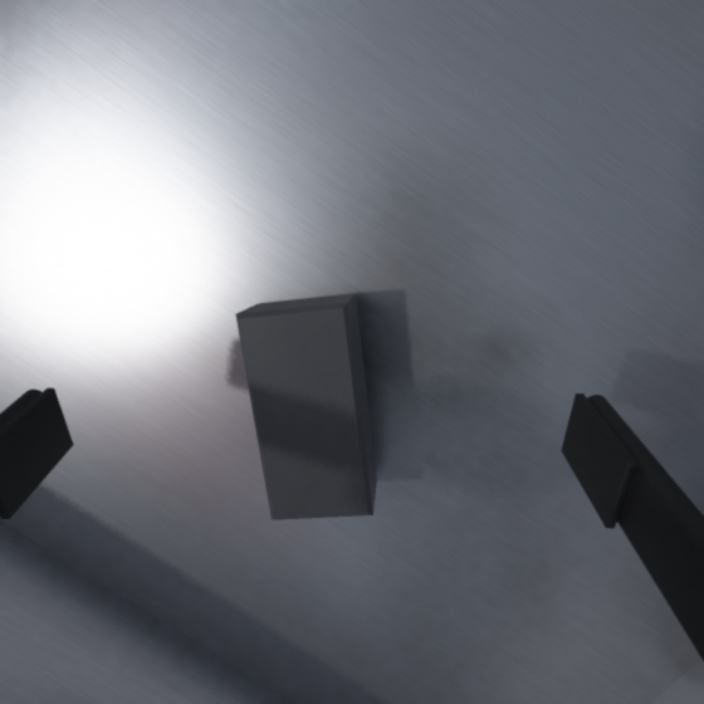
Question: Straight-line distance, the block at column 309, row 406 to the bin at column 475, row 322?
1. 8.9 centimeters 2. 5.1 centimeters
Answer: 2

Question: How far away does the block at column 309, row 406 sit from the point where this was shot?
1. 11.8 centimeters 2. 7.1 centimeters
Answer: 1

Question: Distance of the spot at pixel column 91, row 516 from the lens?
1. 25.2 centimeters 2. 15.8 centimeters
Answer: 2

